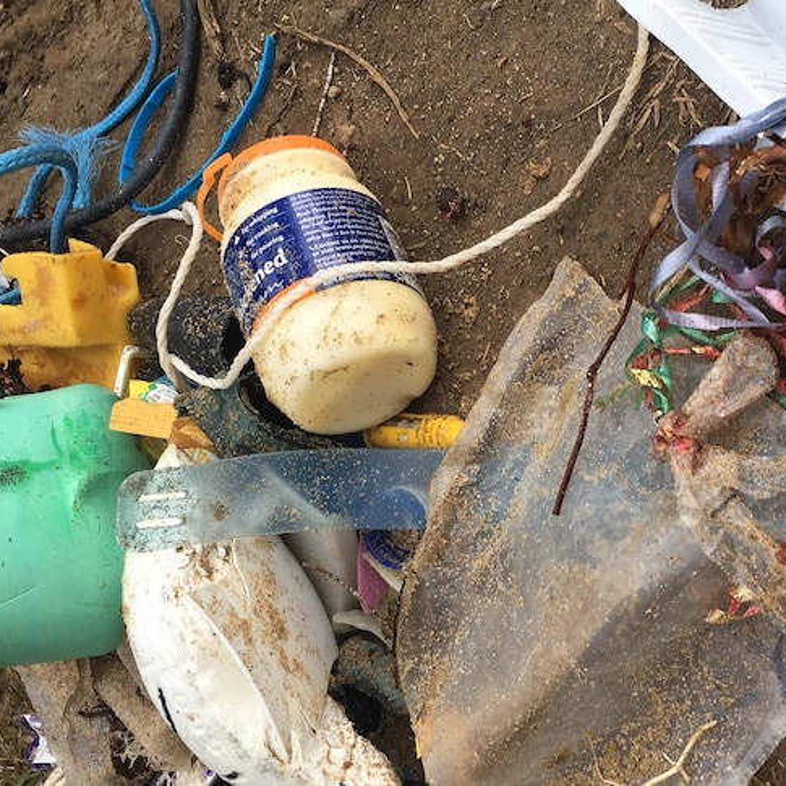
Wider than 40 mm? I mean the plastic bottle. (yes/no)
Yes

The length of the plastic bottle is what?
About 145 mm

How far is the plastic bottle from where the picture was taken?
About 587 mm

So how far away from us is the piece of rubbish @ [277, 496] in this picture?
About 618 mm

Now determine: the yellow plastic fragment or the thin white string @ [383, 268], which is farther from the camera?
The yellow plastic fragment

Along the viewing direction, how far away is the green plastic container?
About 599 mm

